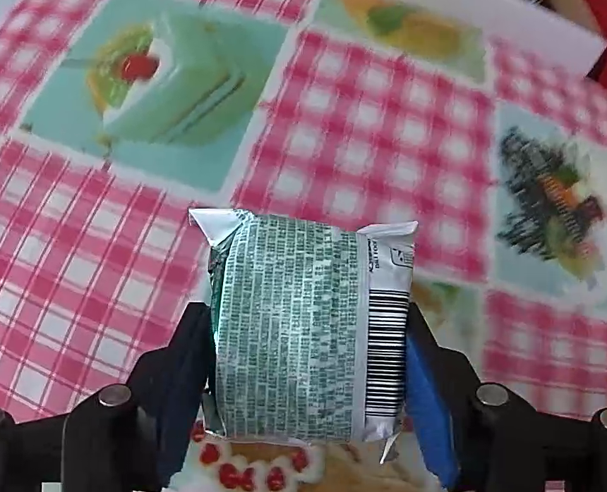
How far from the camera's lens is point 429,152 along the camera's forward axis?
0.22 m

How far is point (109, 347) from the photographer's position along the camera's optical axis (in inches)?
6.02

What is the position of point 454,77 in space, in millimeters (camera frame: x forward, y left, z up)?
(239, -93, 101)

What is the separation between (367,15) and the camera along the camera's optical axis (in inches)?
9.69

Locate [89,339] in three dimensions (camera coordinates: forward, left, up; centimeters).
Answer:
(15.3, 8.3, -3.8)

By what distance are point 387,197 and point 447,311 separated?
0.06m

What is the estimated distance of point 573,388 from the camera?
0.574ft

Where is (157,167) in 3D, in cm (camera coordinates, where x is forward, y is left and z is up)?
(19.0, 6.8, 3.6)

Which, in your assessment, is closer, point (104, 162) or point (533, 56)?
point (104, 162)

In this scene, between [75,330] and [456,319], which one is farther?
[456,319]

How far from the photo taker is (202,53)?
215mm

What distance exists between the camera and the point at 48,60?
0.20m

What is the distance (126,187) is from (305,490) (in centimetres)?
14.8

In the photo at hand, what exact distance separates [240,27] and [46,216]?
0.15 metres

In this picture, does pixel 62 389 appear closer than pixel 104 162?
Yes

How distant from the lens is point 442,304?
0.18 metres

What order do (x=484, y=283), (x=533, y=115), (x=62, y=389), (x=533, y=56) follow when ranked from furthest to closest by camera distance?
1. (x=533, y=56)
2. (x=533, y=115)
3. (x=484, y=283)
4. (x=62, y=389)

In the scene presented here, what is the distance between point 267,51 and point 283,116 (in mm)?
45

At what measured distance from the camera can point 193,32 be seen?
8.62 inches

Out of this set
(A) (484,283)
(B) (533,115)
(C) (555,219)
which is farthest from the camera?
(B) (533,115)

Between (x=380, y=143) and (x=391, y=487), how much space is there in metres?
0.16

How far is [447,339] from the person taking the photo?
0.582 ft

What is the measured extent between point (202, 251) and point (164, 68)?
106 millimetres
